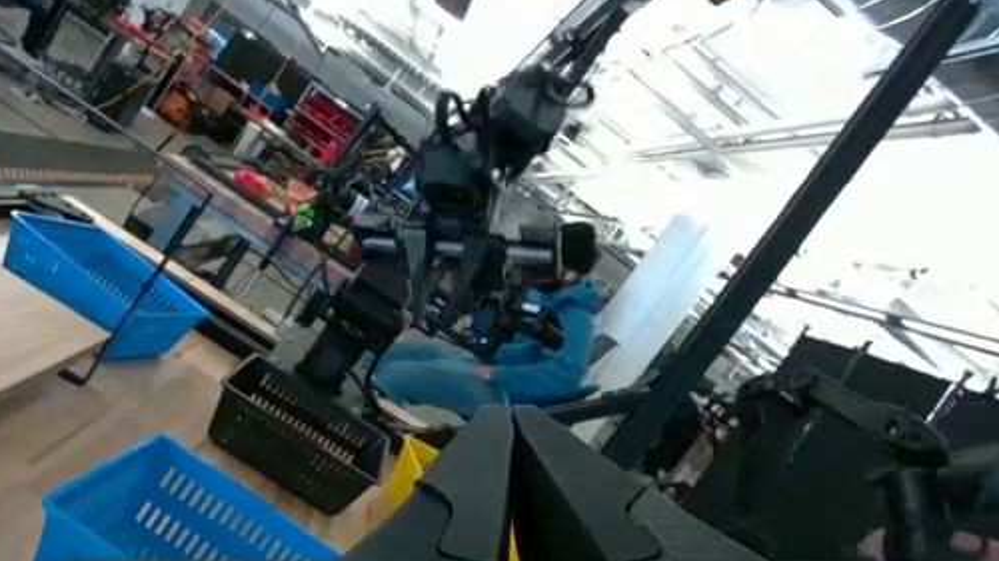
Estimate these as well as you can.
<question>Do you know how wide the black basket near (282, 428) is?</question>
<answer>Approximately 14.6 centimetres.</answer>
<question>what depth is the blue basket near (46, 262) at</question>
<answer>Roughly 53.0 centimetres from the viewpoint.</answer>
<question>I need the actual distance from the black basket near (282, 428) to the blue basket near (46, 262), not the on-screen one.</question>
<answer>They're about 23.8 centimetres apart.</answer>
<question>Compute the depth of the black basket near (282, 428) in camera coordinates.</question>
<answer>Roughly 53.9 centimetres from the viewpoint.</answer>
